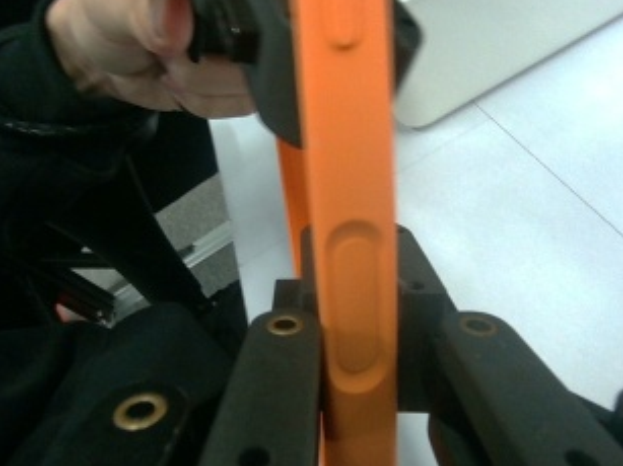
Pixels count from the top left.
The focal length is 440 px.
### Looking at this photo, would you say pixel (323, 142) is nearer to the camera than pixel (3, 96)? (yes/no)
Yes.

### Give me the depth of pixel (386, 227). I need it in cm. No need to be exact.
It's about 7 cm away.

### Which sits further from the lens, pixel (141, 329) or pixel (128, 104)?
Looks like pixel (141, 329).

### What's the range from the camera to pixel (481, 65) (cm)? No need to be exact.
I'd estimate 28 cm.

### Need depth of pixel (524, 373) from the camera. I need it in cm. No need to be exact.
Maybe 6 cm.

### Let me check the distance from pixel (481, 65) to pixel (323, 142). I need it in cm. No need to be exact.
Straight line: 26 cm.

